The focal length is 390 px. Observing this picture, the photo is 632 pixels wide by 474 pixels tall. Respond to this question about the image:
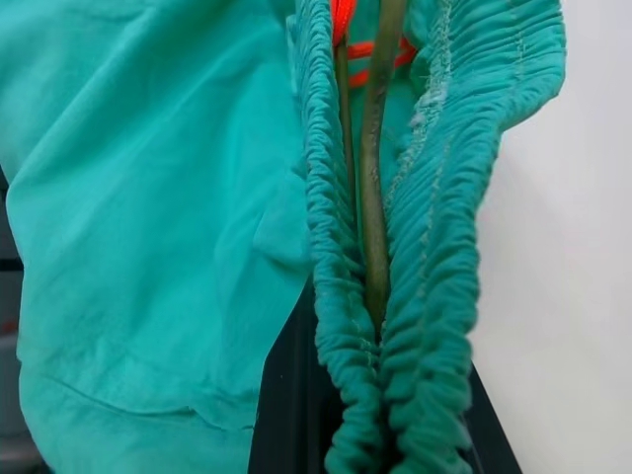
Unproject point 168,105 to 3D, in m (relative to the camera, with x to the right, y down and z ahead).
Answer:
(-0.052, -0.048, 0.142)

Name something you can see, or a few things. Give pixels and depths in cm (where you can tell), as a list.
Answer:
- hanger wire [374,149]
- gathered waistband [434,197]: 6.5 cm

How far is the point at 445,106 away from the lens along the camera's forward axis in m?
0.081

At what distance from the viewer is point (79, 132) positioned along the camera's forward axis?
5.36 inches

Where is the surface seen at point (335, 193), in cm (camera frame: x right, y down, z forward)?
(0.5, -0.8, 7.3)

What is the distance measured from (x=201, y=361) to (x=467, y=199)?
0.091 m

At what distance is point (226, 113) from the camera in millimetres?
143

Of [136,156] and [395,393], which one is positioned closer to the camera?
[395,393]

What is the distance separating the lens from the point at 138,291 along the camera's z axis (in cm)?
12.6

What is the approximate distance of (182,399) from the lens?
114mm

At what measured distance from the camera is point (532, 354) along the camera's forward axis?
17.6 centimetres

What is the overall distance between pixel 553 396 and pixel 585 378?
0.018 metres

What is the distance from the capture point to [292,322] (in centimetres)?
6.4

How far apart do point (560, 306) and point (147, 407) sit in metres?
0.179

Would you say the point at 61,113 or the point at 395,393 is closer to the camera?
the point at 395,393

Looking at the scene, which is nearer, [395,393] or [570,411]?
[395,393]

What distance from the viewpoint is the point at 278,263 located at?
11.5 centimetres
